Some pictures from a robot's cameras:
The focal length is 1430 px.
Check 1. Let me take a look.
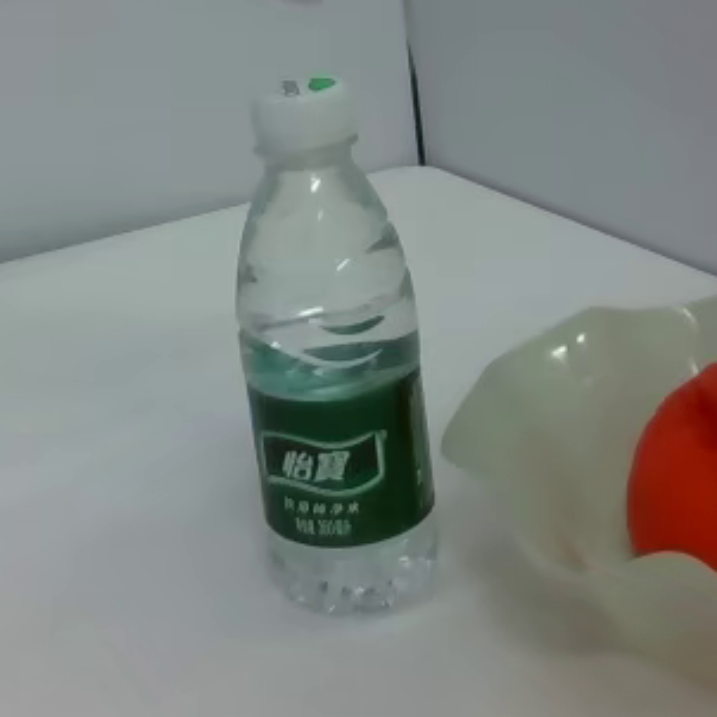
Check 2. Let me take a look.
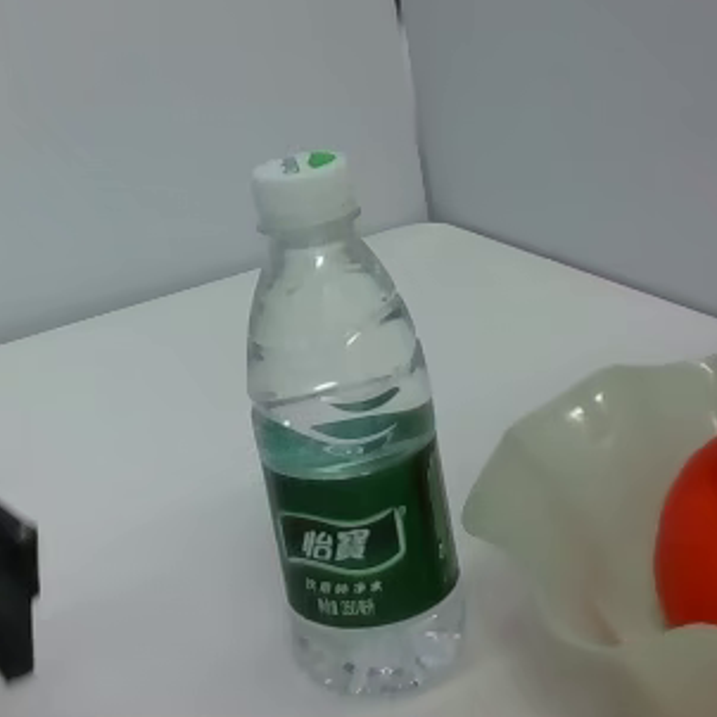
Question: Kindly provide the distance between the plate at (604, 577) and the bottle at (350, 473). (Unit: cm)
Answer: Approx. 11.0 cm.

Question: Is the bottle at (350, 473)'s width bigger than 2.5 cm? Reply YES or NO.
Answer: YES.

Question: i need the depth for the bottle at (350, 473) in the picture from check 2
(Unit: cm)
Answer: Approx. 44.9 cm.

